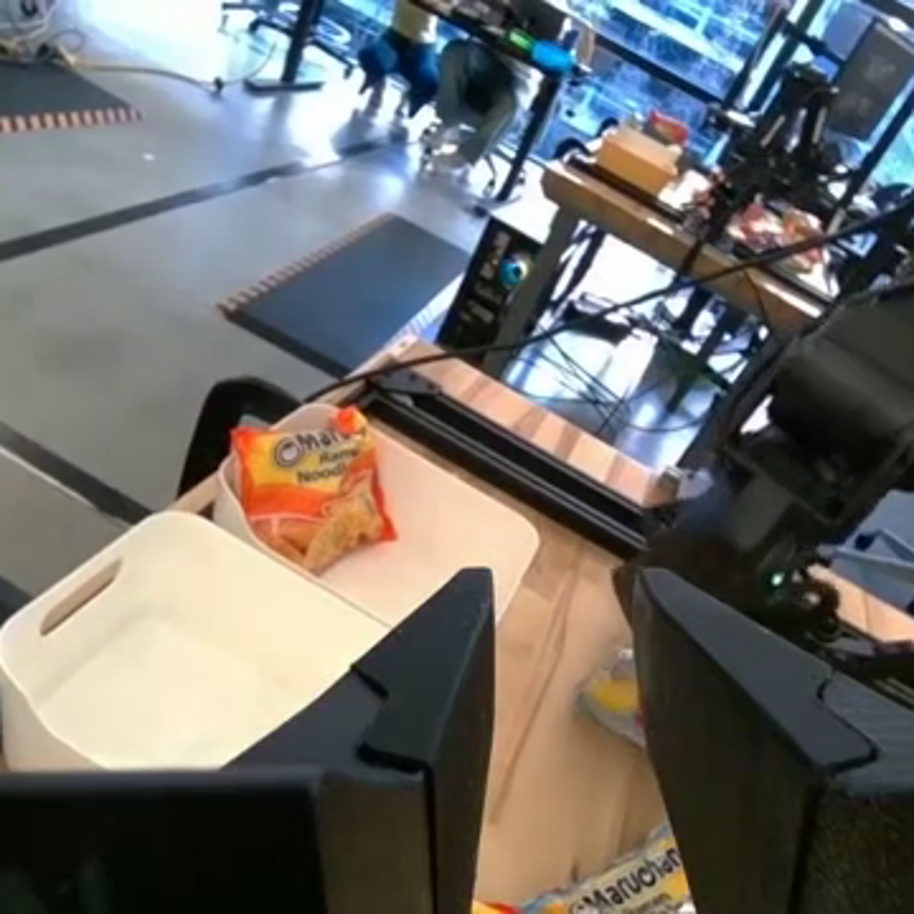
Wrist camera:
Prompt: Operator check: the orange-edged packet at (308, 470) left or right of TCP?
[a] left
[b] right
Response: a

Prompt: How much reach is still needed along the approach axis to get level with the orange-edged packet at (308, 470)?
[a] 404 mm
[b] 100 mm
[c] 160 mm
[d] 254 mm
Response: a

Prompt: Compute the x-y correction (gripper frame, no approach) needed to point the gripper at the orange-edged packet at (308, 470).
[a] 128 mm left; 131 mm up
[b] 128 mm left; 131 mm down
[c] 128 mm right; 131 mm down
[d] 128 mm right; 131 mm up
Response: b

